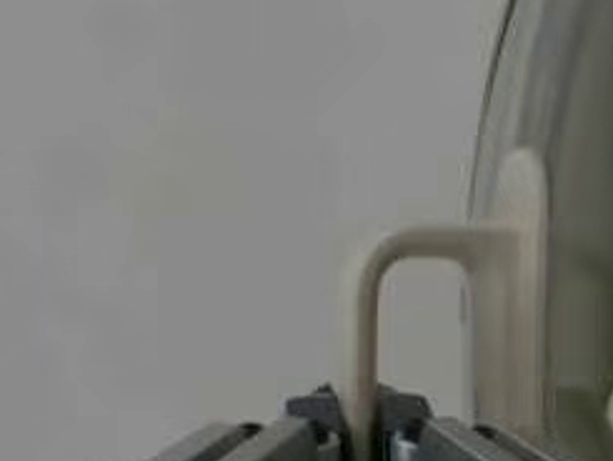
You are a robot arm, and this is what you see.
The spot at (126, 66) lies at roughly 54.4 cm from the camera.
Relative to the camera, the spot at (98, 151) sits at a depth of 54.0 cm.
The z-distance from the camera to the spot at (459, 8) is 55.5 cm.
